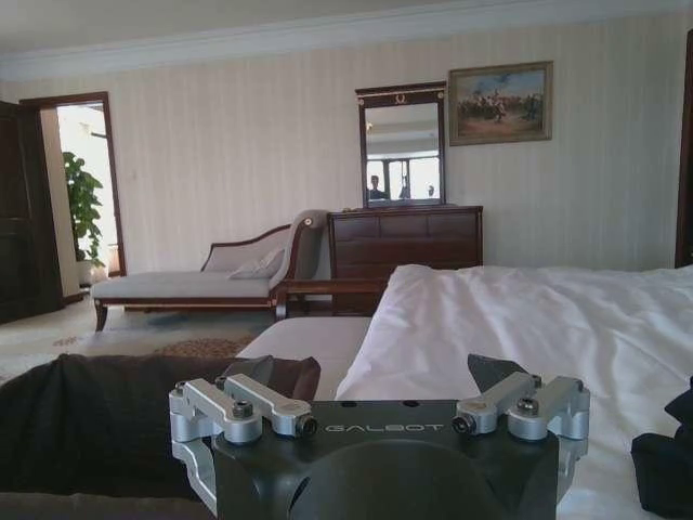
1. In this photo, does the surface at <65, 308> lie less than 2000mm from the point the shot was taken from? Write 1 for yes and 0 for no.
0
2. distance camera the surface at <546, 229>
139.3in
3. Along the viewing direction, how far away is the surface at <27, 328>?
138.9in
